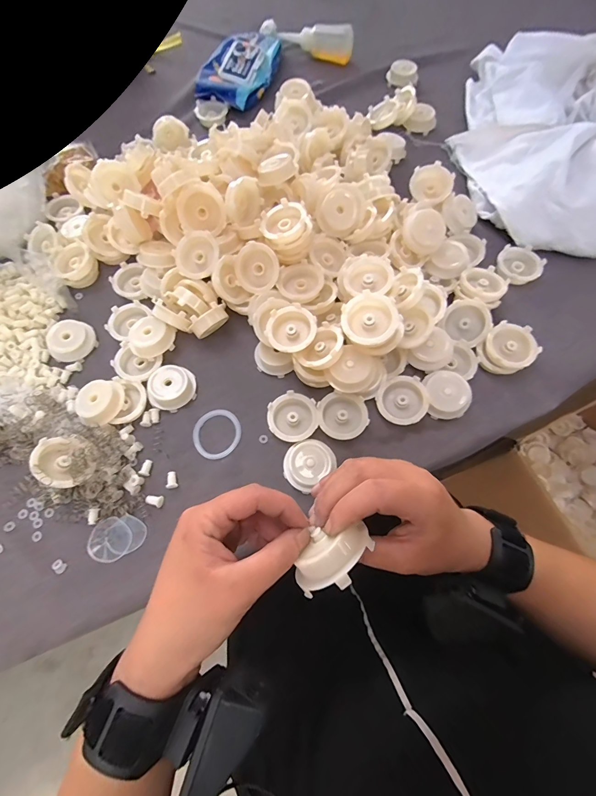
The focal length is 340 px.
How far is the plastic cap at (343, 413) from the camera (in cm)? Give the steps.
Endpoints: (318, 416), (368, 416)
Actual size ≈ 5.5 cm
Size in pixels = 368 - 318 = 50 px
Distance from the camera = focal length * actual size / size in pixels = 340 * 5.5 / 50 = 37.4 cm
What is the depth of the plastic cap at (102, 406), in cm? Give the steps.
Endpoints: (74, 403), (124, 403)
Actual size ≈ 5.5 cm
Size in pixels = 124 - 74 = 50 px
Distance from the camera = focal length * actual size / size in pixels = 340 * 5.5 / 50 = 37.4 cm
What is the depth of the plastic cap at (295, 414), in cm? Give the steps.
Endpoints: (292, 390), (292, 444)
Actual size ≈ 5.8 cm
Size in pixels = 444 - 390 = 54 px
Distance from the camera = focal length * actual size / size in pixels = 340 * 5.8 / 54 = 36.5 cm
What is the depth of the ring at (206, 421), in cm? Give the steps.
Endpoints: (216, 409), (216, 460)
Actual size ≈ 5.7 cm
Size in pixels = 460 - 409 = 51 px
Distance from the camera = focal length * actual size / size in pixels = 340 * 5.7 / 51 = 38.0 cm
